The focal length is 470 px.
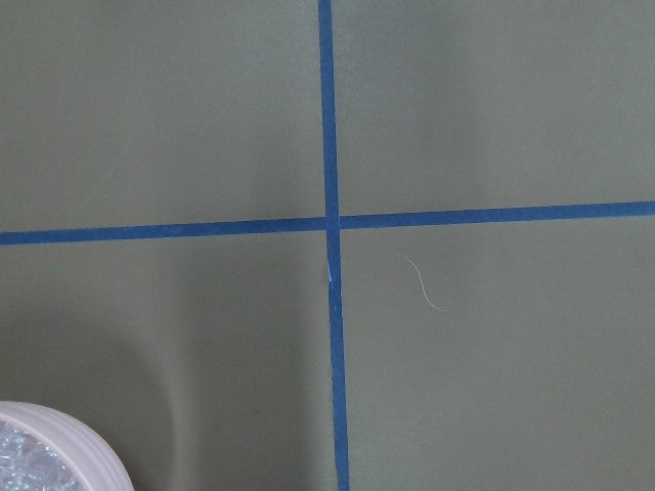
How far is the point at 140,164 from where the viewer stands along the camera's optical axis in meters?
0.371

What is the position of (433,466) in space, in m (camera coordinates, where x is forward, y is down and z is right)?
(0.345, 0.163, 0.076)

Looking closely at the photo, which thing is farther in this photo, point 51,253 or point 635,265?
point 51,253

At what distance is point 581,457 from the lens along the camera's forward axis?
1.112 feet

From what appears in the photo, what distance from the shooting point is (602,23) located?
13.90 inches

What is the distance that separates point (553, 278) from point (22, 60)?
0.450 meters

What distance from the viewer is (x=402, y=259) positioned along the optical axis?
35.4 centimetres

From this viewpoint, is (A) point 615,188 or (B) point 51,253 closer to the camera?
(A) point 615,188

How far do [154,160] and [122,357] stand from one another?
0.509 feet

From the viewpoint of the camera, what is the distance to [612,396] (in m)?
0.340

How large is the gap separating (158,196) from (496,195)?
10.18 inches

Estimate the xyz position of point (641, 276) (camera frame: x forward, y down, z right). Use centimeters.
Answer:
(34.3, 2.4, 22.7)

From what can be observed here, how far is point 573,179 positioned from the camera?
13.73 inches

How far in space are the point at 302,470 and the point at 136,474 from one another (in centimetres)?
12.6

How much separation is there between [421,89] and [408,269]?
0.137 metres

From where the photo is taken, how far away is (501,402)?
1.130 ft

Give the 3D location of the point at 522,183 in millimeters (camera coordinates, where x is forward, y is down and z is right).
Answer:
(351, -45, 144)

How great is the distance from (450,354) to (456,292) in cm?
4.6

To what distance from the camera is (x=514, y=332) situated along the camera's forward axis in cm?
34.6

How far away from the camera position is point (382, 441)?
1.144 feet
